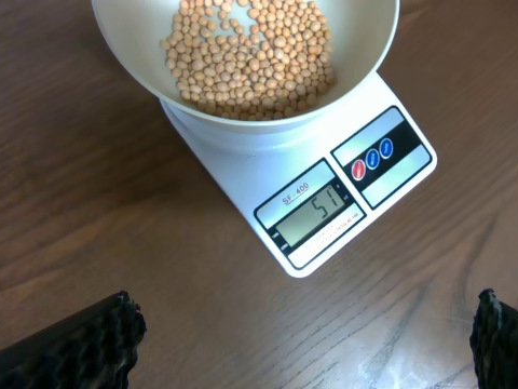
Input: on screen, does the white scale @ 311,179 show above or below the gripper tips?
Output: The white scale @ 311,179 appears above the gripper tips in the frame.
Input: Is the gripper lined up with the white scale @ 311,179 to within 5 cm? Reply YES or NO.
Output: YES.
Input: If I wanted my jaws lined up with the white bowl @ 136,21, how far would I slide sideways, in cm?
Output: 11 cm to the left, approximately.
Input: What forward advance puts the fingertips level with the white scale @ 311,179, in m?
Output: About 0.17 m, forward only.
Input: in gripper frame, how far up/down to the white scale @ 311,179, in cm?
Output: It's 3 cm down in the gripper's frame.
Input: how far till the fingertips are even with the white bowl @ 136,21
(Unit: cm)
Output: 17 cm or so.
